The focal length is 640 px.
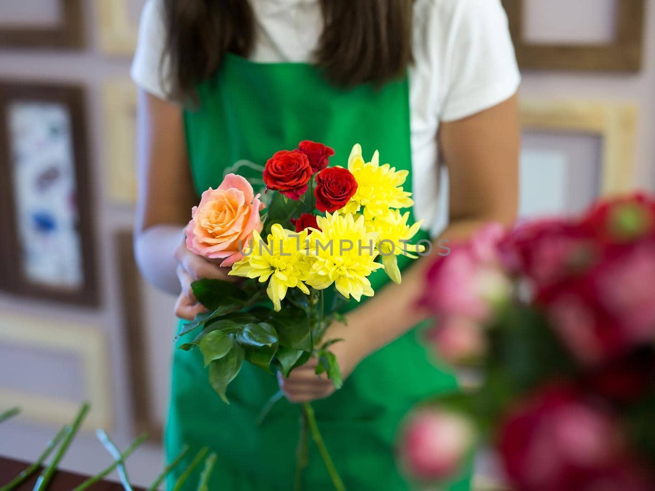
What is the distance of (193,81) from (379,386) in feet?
1.62

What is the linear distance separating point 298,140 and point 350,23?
17 centimetres

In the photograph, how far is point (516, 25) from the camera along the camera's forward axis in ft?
3.75

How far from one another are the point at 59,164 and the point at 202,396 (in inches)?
39.7

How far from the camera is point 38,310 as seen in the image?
5.92ft

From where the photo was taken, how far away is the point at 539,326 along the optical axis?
23cm

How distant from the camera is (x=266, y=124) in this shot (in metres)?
0.89

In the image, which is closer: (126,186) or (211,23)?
(211,23)

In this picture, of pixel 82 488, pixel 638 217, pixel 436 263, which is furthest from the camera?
pixel 82 488

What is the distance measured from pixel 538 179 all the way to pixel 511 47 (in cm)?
44

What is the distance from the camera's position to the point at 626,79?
1.12 meters

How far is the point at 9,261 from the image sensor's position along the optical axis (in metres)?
1.78

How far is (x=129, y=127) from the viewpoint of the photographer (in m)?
1.52

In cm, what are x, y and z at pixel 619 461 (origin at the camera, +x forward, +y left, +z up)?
(20, -9, -7)

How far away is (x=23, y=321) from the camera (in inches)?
71.8

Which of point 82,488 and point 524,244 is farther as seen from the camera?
point 82,488

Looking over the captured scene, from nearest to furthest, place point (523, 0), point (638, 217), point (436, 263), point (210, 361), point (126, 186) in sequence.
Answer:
1. point (638, 217)
2. point (436, 263)
3. point (210, 361)
4. point (523, 0)
5. point (126, 186)

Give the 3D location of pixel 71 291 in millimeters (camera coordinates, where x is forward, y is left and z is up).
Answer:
(1733, 684, -124)

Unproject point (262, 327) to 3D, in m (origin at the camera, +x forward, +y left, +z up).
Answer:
(0.52, 0.05, -0.07)

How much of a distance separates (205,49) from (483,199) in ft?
1.43

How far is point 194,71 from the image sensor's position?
0.90 m

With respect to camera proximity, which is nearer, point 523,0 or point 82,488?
point 82,488

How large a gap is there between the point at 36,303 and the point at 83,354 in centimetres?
19
